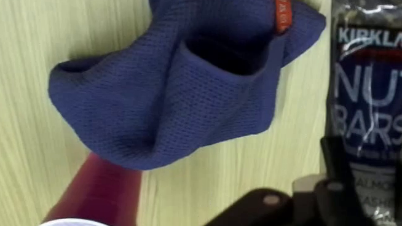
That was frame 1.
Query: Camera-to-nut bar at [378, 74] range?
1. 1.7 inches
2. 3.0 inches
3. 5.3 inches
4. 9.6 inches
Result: 3. 5.3 inches
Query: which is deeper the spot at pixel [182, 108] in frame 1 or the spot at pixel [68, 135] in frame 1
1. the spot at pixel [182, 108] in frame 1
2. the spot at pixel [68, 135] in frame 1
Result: 2. the spot at pixel [68, 135] in frame 1
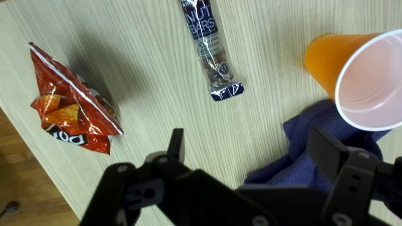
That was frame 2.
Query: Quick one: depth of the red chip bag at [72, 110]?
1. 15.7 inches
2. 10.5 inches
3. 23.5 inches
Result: 2. 10.5 inches
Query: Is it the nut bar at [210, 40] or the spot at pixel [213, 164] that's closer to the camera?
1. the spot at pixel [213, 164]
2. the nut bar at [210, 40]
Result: 2. the nut bar at [210, 40]
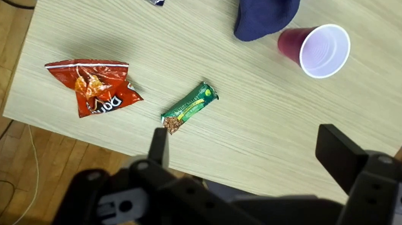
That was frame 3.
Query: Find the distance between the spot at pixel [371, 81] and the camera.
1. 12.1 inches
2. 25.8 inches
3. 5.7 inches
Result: 2. 25.8 inches
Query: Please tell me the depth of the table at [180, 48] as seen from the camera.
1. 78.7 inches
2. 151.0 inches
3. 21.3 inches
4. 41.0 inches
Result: 3. 21.3 inches
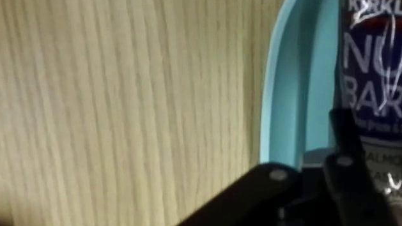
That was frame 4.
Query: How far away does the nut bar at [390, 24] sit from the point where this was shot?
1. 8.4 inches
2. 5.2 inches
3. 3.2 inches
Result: 2. 5.2 inches
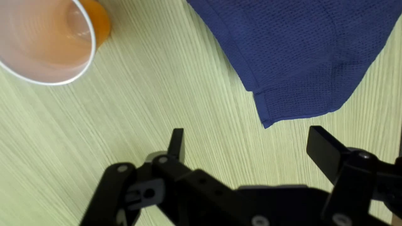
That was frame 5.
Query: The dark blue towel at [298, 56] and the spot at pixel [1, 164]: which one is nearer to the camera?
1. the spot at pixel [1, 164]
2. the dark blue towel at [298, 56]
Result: 2. the dark blue towel at [298, 56]
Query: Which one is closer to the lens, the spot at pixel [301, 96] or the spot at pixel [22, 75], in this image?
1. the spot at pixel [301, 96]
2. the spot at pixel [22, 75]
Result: 2. the spot at pixel [22, 75]
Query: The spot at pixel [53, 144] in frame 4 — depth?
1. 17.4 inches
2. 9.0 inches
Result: 2. 9.0 inches
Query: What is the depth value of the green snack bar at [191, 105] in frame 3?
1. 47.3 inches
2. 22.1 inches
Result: 2. 22.1 inches
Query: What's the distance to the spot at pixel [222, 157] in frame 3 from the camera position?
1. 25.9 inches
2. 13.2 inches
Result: 1. 25.9 inches
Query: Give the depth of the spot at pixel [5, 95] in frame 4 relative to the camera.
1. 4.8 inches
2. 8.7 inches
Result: 2. 8.7 inches
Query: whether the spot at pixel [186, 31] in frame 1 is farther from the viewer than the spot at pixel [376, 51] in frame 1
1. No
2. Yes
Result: 2. Yes
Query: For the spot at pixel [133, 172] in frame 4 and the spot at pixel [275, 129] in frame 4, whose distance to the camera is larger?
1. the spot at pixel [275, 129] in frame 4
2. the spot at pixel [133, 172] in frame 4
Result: 2. the spot at pixel [133, 172] in frame 4
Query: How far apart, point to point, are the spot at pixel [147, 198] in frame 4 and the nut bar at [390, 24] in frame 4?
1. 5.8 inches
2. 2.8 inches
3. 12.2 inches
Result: 1. 5.8 inches
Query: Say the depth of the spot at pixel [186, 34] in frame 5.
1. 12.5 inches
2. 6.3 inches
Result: 1. 12.5 inches
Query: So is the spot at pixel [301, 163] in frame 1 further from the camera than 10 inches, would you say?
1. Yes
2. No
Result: 1. Yes
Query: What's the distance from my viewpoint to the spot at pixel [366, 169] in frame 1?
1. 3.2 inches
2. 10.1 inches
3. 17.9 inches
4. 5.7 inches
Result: 4. 5.7 inches
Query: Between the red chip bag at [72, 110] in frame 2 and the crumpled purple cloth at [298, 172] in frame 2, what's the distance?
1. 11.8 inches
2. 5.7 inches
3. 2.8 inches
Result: 1. 11.8 inches
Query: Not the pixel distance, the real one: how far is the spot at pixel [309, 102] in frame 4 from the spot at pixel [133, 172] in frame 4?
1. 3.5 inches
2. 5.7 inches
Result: 1. 3.5 inches
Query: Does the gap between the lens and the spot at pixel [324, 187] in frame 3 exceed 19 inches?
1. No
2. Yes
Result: 2. Yes
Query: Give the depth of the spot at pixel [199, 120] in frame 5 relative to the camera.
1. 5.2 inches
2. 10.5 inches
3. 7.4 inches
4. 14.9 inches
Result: 4. 14.9 inches
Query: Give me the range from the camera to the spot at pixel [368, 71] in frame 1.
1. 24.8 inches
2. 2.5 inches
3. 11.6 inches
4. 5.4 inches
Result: 4. 5.4 inches
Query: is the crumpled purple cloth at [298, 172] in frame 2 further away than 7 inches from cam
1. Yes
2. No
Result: 1. Yes
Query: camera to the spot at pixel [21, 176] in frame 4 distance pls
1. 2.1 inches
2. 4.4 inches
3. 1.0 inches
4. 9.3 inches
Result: 4. 9.3 inches
